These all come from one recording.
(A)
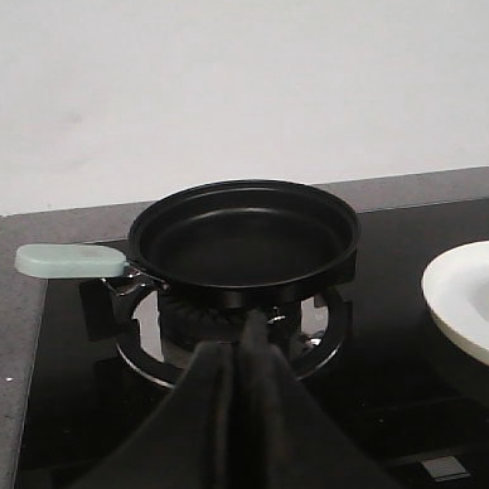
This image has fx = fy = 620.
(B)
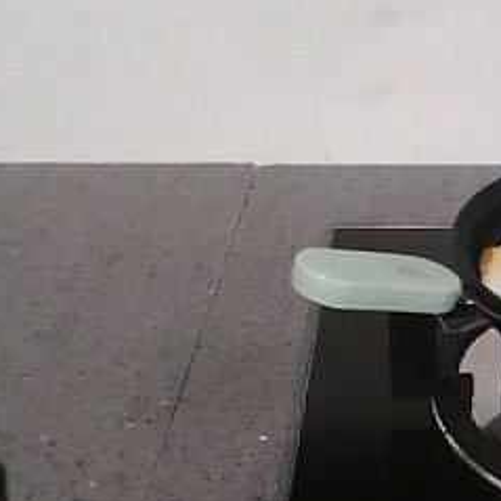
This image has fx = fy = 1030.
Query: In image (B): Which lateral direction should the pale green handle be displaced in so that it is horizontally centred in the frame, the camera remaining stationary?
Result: left
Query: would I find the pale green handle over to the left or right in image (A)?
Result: left
